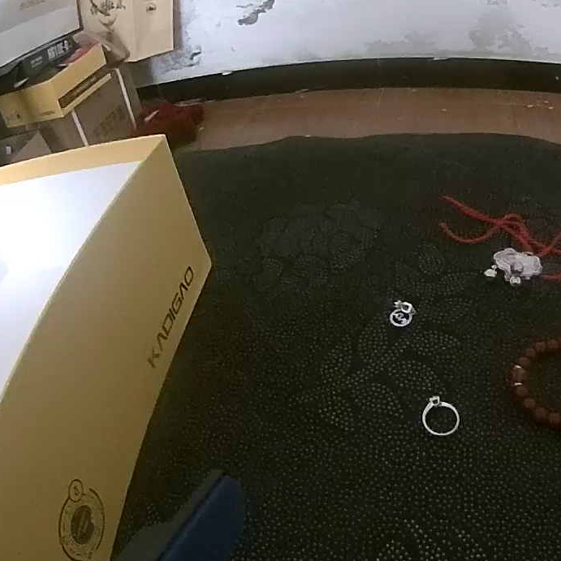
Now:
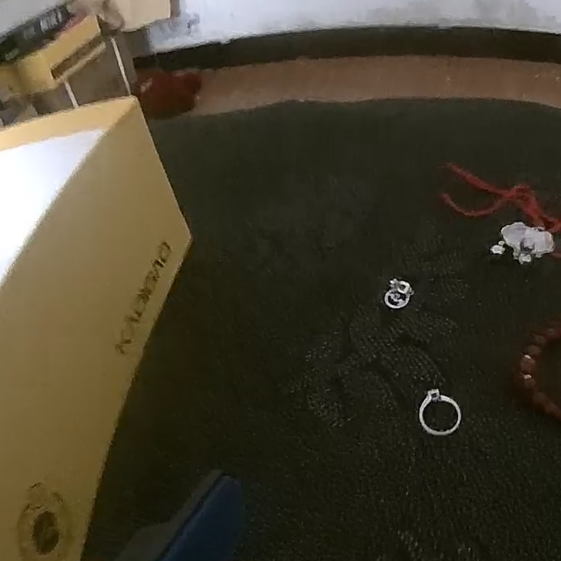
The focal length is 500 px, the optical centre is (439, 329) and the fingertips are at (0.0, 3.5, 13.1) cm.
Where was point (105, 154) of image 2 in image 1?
[137, 187]
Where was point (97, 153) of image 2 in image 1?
[131, 185]
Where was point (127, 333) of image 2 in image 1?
[157, 348]
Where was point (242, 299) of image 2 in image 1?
[259, 318]
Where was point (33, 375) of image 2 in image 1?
[76, 382]
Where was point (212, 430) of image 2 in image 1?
[233, 435]
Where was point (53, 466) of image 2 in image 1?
[90, 465]
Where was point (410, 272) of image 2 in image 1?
[413, 292]
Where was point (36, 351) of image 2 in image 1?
[79, 361]
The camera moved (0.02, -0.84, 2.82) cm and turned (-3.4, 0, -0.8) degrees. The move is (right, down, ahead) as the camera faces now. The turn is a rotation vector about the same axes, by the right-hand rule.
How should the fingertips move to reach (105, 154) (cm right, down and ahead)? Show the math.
In image 1: (137, 187)
Lens distortion: too large to triangulate
Depth by eye ≈ 18.9 cm
Right of the camera ≈ -16.0 cm
Down from the camera ≈ -8.4 cm
From the fingertips = (right, down, depth) - fingertips = (-16.0, -8.4, 18.9) - (0.0, 3.5, 13.1) = (-16.0, -11.9, 5.8) cm
Would closing now pinch that exact spot? no
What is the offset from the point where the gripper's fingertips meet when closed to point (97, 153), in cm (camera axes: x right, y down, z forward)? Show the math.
In image 1: (131, 185)
Lens distortion: too large to triangulate
Depth by eye ≈ 18.3 cm
Right of the camera ≈ -16.0 cm
Down from the camera ≈ -8.3 cm
From the fingertips = (right, down, depth) - fingertips = (-16.0, -8.3, 18.3) - (0.0, 3.5, 13.1) = (-16.0, -11.8, 5.2) cm
Would closing now pinch that exact spot? no
